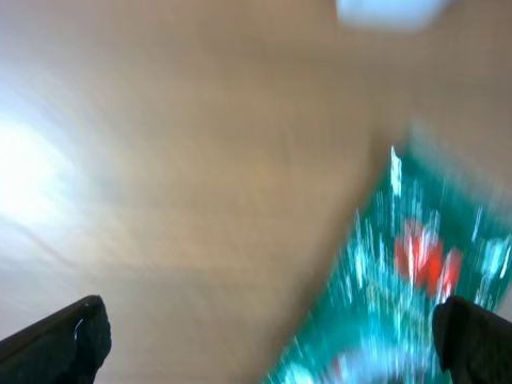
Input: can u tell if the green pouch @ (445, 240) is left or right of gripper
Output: That's right.
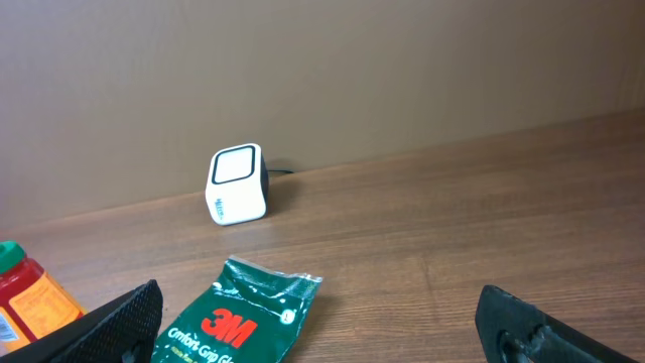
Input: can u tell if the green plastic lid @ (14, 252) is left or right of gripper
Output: That's left.
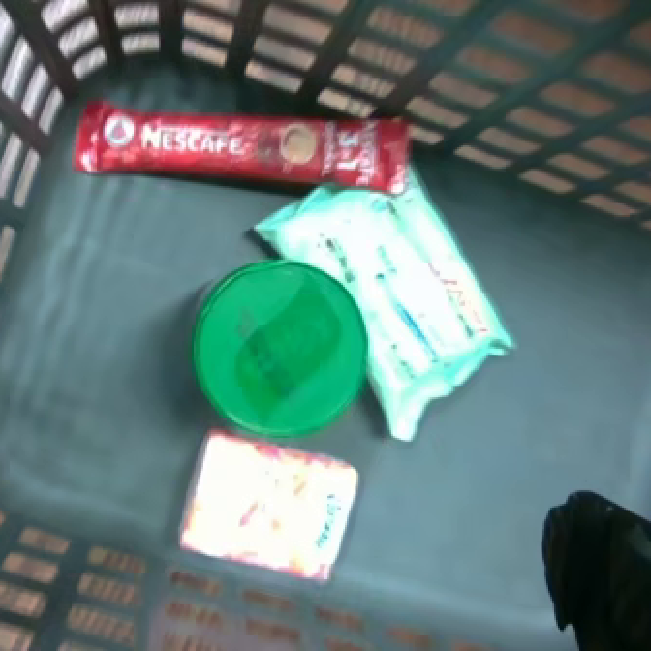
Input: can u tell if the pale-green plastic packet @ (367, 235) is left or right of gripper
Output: That's right.
